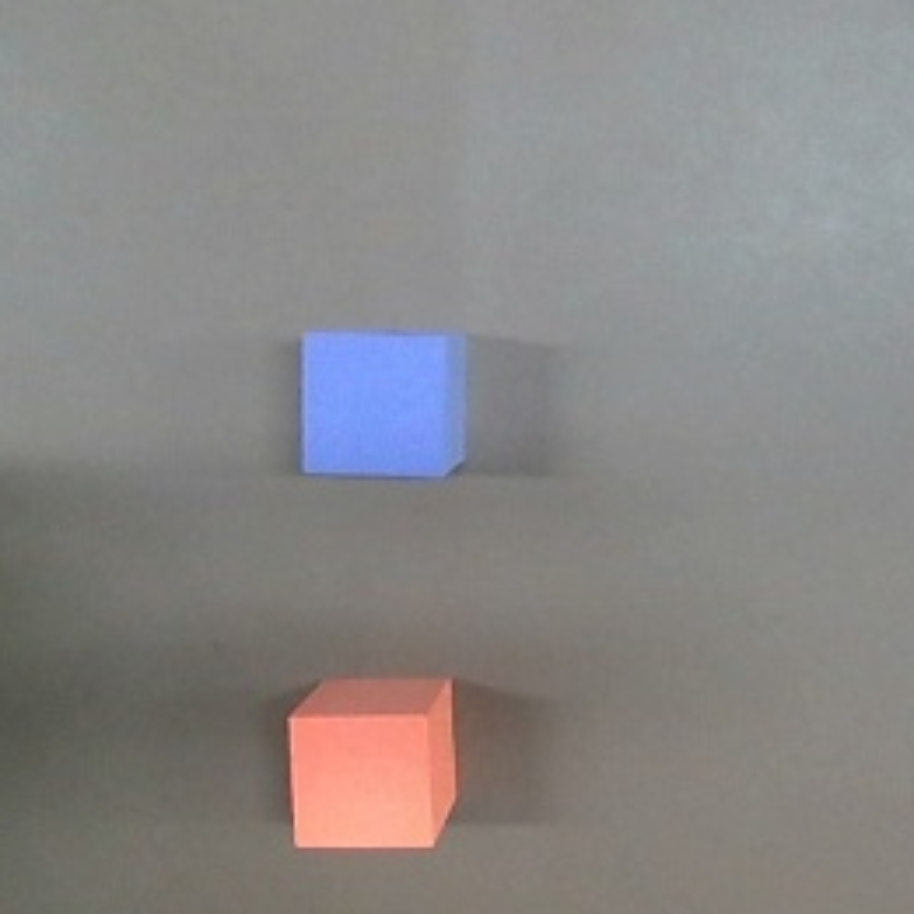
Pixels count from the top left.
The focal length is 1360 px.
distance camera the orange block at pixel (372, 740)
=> 59.1 centimeters
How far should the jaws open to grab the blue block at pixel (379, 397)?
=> 6.8 centimeters
